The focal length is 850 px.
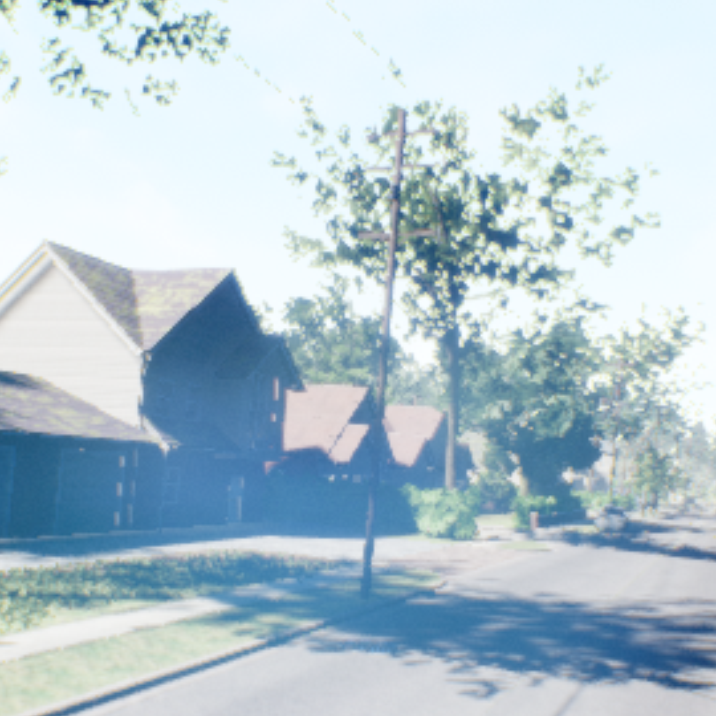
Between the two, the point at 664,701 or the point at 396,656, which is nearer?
the point at 664,701

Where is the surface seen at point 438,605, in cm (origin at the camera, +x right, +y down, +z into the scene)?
(199, 627, 2072)

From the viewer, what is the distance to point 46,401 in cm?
3064

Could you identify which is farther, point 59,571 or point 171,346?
point 171,346

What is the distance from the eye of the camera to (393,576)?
80.4 feet

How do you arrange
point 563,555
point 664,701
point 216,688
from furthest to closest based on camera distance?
point 563,555 > point 664,701 > point 216,688

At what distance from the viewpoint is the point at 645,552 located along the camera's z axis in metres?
41.0

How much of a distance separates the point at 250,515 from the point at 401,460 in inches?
695

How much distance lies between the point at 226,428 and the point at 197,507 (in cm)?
371

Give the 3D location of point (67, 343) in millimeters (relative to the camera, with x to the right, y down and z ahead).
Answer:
(-11828, -406, 34317)

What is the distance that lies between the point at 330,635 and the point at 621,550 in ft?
94.3

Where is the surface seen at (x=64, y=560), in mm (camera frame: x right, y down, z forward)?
(-8145, 5729, 22947)

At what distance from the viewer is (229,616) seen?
54.7 feet

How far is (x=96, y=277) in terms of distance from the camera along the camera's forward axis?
3560 centimetres

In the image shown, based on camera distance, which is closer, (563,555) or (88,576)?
(88,576)

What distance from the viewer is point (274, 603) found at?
18.6 meters

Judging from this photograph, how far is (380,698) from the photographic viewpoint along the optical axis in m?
12.1

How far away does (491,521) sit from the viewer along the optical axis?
185ft

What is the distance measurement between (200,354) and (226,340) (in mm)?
2126

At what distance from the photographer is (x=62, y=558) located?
922 inches

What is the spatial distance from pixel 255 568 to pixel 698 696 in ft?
43.8

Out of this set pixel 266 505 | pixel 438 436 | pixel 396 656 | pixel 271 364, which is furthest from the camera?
pixel 438 436

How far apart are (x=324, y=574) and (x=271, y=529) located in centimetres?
1410
